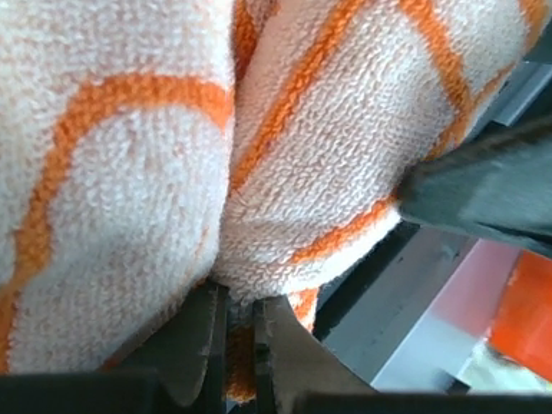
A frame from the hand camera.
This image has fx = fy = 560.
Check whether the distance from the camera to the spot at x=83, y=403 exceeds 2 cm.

Yep.

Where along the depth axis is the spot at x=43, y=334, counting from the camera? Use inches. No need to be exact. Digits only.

3

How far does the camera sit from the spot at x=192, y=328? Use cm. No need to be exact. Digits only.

10

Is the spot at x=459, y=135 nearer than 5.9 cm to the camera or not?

Nope.

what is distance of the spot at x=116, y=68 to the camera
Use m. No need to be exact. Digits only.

0.07

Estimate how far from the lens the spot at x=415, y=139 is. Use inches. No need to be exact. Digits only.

5

